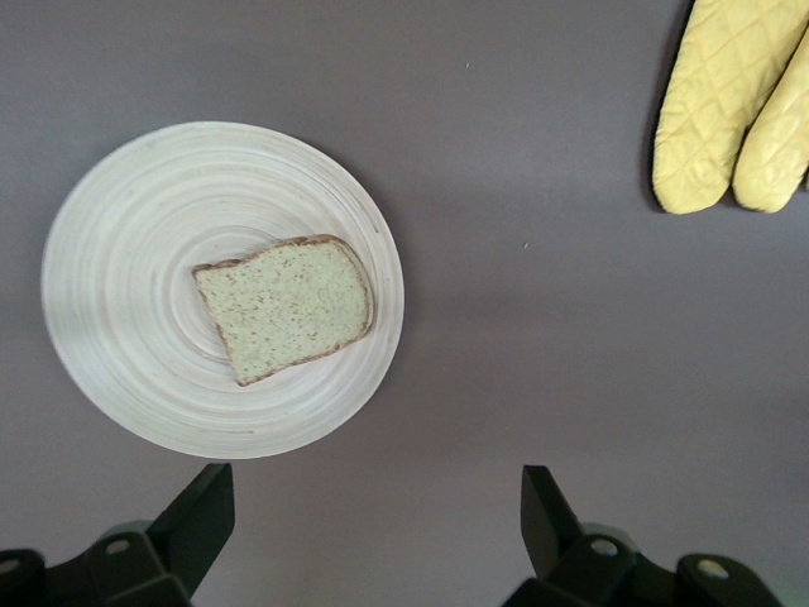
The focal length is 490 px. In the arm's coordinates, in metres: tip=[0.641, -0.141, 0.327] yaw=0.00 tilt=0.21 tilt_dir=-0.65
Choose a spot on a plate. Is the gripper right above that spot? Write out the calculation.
Plate: at (197, 192)
Where the gripper would land: (342, 310)
Error right in the picture ≈ -0.118 m
Error up in the picture ≈ 0.109 m
Picture right, in the arm's axes = (cos(yaw), sin(yaw)) = (cos(0.00), sin(0.00)) = (1.000, 0.000)
Picture up, in the arm's axes = (-sin(yaw), cos(yaw)) = (0.000, 1.000)
Move = error right × picture right + error up × picture up = -0.118 × (1.000, 0.000) + 0.109 × (0.000, 1.000) = (-0.118, 0.109) m
Target = tip + move = (0.641, -0.141) + (-0.118, 0.109) = (0.523, -0.032) m
Distance to move = √((-0.118)² + 0.109²) = 0.161 m
Lined up (within 0.02 m)? 0.161 ≥ 0.02, so no
